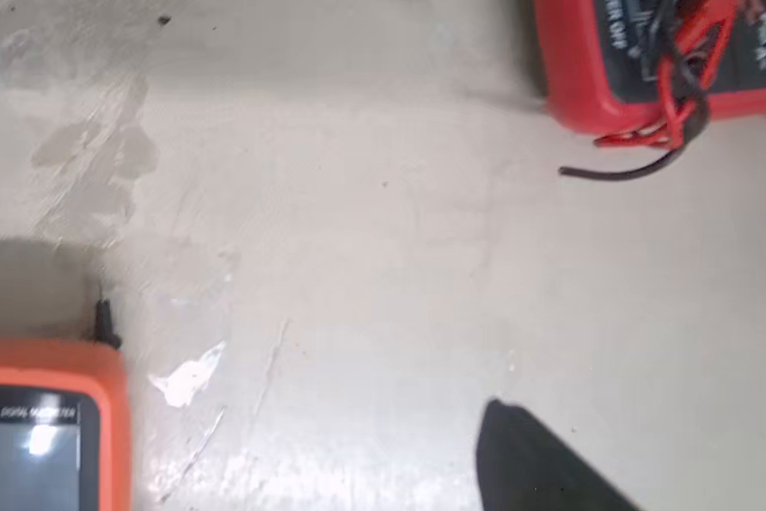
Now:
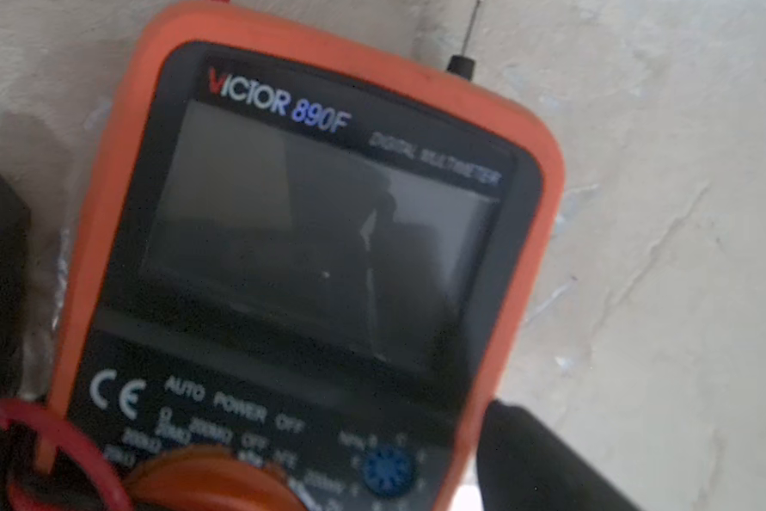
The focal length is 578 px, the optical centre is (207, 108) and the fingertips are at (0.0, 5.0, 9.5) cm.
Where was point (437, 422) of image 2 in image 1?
out of view
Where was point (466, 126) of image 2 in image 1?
[49, 390]
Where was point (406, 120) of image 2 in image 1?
[18, 395]
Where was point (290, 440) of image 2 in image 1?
out of view
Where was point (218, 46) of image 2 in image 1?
out of view
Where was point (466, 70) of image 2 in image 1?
[105, 309]
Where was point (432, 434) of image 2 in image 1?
out of view
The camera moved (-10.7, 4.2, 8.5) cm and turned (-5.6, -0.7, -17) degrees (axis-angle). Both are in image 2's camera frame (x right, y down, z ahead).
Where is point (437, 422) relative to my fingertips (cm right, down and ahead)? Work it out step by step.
Match in image 1: out of view, so can't triangulate
Depth ≈ 10.0 cm
Right of the camera ≈ 4.0 cm
Down from the camera ≈ 5.1 cm
Offset = (right, down, depth) - fingertips = (4.0, 5.1, 10.0) - (0.0, 5.0, 9.5) = (4.0, 0.1, 0.5) cm
Would closing now pinch that exact spot? maybe
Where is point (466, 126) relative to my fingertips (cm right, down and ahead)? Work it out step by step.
Match in image 1: (49, 390)
Lens distortion: small
Without the rotation = (49, 390) rotated by (5.6, 0.7, 17) degrees = (-2, 269)
Parallax in x = -2 - 466 = -468 px
Pixels from centre = -2 - 207 = -209 px
Depth = (focal length × move right - pixels from centre × move ahead) / parallax = (578 × (-10.7) - (-209) × 8.5) / (-468) = (-6184.6 - (-1776.5)) / (-468) = -4408.1 / (-468) = 9.4 cm
Right of the camera = (x - centre x) × depth / focal length = (466 - 207) × 9.4 / 578 = 4.2 cm
Down from the camera = (y - centre y) × depth / focal length = (126 - 108) × 9.4 / 578 = 0.3 cm
Offset = (right, down, depth) - fingertips = (4.2, 0.3, 9.4) - (0.0, 5.0, 9.5) = (4.2, -4.7, -0.1) cm
Would closing now pinch that exact spot? no
